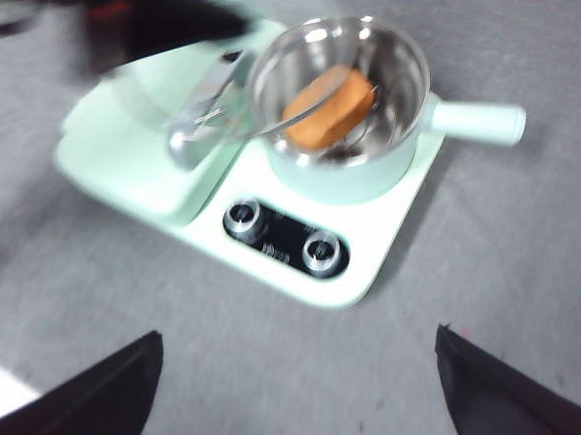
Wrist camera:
In image space from the wrist cam, does the gripper go up or down toward the potato at pixel (x=329, y=107)? Answer: up
Along the approach direction, how far is the potato at pixel (x=329, y=107) past the fingertips? Answer in centimetres. No need to be exact. Digits only. Answer: 29
Is the gripper currently to the right of the potato at pixel (x=329, y=107), so that it must move left? Answer: no
